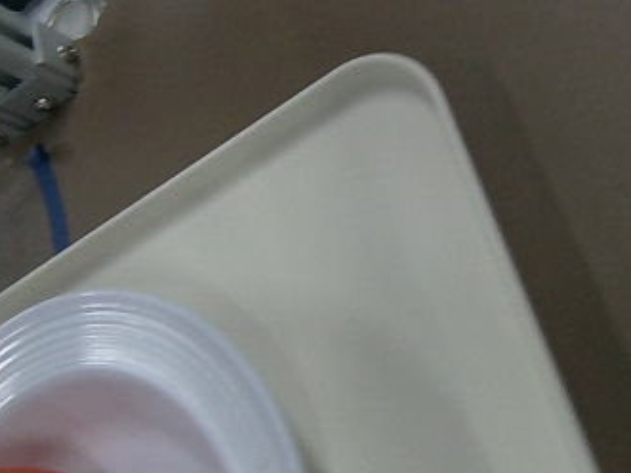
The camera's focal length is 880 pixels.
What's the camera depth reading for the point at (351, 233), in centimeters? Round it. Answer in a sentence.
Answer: The depth is 32 cm.
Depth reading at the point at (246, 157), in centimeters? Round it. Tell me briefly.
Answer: About 35 cm from the camera.
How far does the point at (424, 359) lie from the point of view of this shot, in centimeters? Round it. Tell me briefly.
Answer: Maybe 29 cm.
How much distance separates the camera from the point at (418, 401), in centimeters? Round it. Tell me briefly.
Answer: Somewhere near 29 cm.
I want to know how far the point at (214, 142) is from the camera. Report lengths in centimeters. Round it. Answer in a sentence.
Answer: I'd estimate 37 cm.
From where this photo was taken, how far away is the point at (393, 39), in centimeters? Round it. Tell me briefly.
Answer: About 33 cm.
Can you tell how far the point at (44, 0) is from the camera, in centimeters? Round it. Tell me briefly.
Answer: Close to 64 cm.
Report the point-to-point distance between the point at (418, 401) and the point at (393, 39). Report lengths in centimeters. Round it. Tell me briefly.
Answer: About 13 cm, straight-line.
